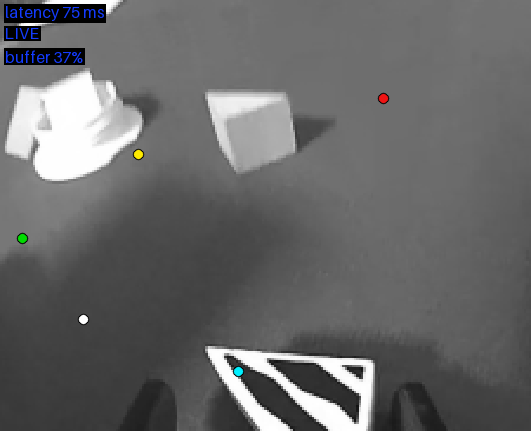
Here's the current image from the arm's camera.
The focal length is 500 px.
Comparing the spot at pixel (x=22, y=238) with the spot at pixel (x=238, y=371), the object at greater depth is the spot at pixel (x=22, y=238).
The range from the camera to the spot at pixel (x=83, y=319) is 171 millimeters.
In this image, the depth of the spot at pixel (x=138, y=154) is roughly 246 millimeters.
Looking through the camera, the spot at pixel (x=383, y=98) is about 246 millimeters away.
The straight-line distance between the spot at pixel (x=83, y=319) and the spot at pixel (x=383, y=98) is 177 millimeters.
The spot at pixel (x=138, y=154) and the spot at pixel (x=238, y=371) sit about 161 millimeters from each other.
